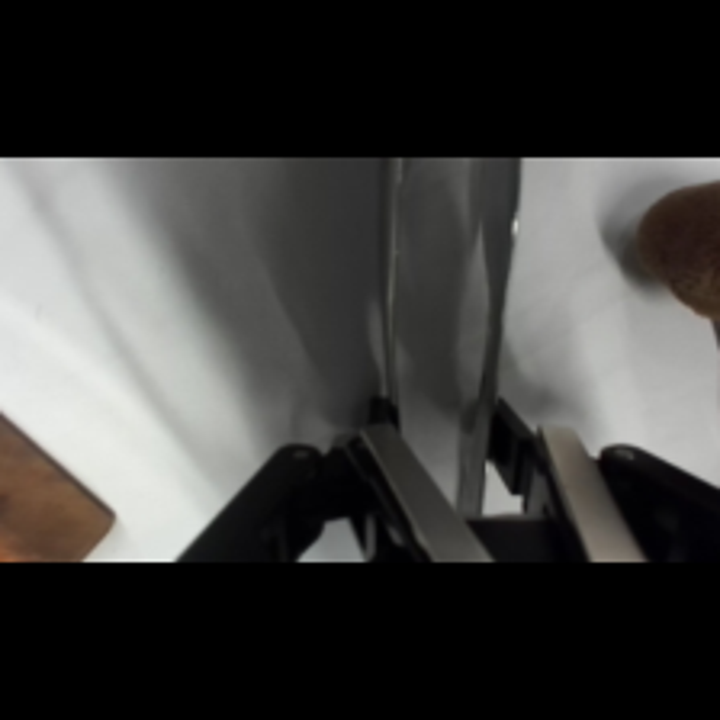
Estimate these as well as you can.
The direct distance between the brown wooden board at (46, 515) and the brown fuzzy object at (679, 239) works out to 25 cm.
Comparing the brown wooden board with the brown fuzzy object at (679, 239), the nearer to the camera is the brown fuzzy object.
